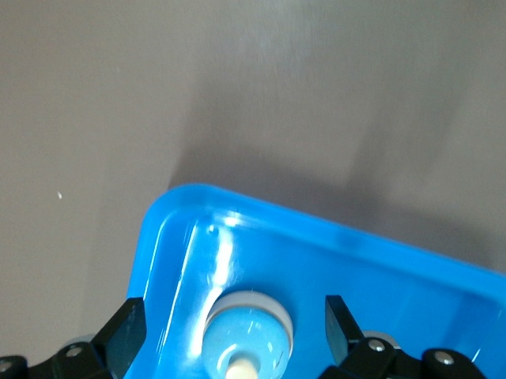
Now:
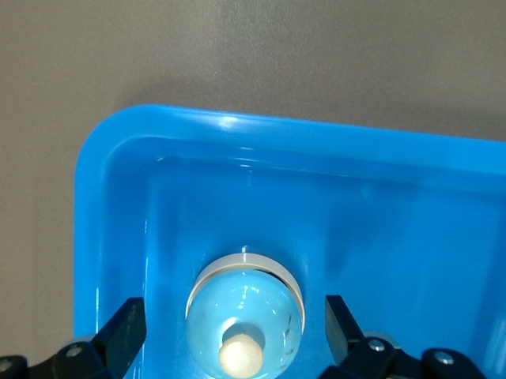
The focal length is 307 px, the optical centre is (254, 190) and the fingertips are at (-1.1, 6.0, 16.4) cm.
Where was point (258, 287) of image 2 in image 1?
[260, 324]
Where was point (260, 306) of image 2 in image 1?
[260, 340]
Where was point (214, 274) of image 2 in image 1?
[229, 307]
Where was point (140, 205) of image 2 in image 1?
[181, 247]
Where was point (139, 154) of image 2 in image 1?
[189, 214]
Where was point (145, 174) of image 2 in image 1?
[189, 228]
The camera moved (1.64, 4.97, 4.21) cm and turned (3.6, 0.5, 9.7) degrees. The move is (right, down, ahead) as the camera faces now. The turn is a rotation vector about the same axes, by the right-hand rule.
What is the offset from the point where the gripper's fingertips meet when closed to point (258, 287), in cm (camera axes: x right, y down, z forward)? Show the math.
In image 1: (260, 324)
Lens distortion: small
With the camera's turn undone = (260, 324) rotated by (-3.6, -0.5, -9.7) degrees = (282, 345)
Parallax in y = 345 - 287 = 58 px
Pixels from centre = 345 - 190 = 155 px
Depth = (focal length × move down - pixels from centre × move ahead) / parallax = (307 × 4.97 - 155 × 4.21) / 58 = (1525.79 - 652.55) / 58 = 873.24 / 58 = 15.1 cm
Right of the camera = (x - centre x) × depth / focal length = (258 - 254) × 15.1 / 307 = 0.2 cm
Down from the camera = (y - centre y) × depth / focal length = (287 - 190) × 15.1 / 307 = 4.8 cm
From the fingertips = (right, down, depth) - fingertips = (0.2, 4.8, 15.1) - (-1.1, 6.0, 16.4) = (1.3, -1.2, -1.3) cm
Between the fingers? maybe
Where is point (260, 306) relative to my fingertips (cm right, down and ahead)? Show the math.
In image 1: (260, 340)
Lens distortion: small
With the camera's turn undone = (260, 340) rotated by (-3.6, -0.5, -9.7) degrees = (285, 361)
Parallax in y = 361 - 306 = 55 px
Pixels from centre = 361 - 190 = 171 px
Depth = (focal length × move down - pixels from centre × move ahead) / parallax = (307 × 4.97 - 171 × 4.21) / 55 = (1525.79 - 719.91) / 55 = 805.88 / 55 = 14.7 cm
Right of the camera = (x - centre x) × depth / focal length = (260 - 254) × 14.7 / 307 = 0.3 cm
Down from the camera = (y - centre y) × depth / focal length = (306 - 190) × 14.7 / 307 = 5.6 cm
From the fingertips = (right, down, depth) - fingertips = (0.3, 5.6, 14.7) - (-1.1, 6.0, 16.4) = (1.4, -0.4, -1.7) cm
Between the fingers? yes
